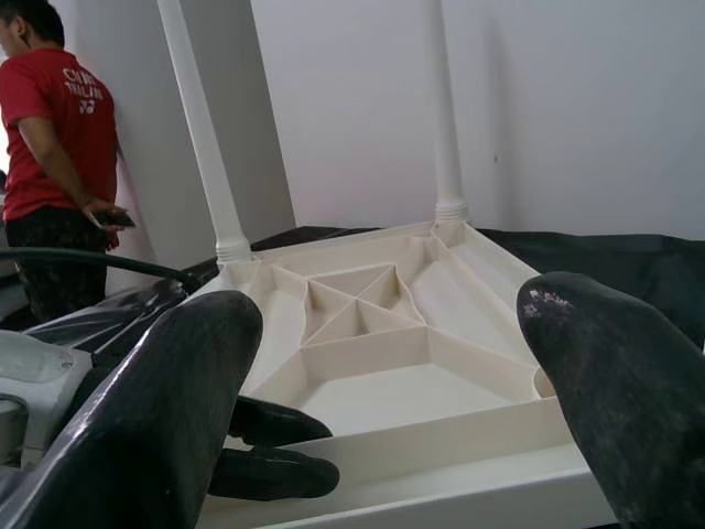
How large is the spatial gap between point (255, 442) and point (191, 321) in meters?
0.178

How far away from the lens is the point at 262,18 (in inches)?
35.67

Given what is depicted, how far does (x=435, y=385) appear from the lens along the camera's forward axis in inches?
11.67

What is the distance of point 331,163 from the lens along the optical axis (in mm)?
875

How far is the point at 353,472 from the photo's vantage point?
0.755ft

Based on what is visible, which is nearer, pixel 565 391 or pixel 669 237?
pixel 565 391

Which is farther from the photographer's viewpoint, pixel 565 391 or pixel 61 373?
pixel 61 373

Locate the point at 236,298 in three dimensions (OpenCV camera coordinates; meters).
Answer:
(-0.025, 0.008, 0.096)

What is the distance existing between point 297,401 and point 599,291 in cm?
26.0

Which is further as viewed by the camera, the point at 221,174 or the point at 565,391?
the point at 221,174

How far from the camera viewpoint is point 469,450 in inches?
8.82

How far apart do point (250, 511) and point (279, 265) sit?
386 mm

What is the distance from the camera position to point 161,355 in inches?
2.65

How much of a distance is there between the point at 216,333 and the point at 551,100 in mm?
612

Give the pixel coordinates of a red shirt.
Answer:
(55, 121)

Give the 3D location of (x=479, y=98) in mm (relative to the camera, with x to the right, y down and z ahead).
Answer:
(185, -232, 641)

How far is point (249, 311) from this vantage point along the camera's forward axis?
3.92 inches

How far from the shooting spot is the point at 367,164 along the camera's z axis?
32.02 inches
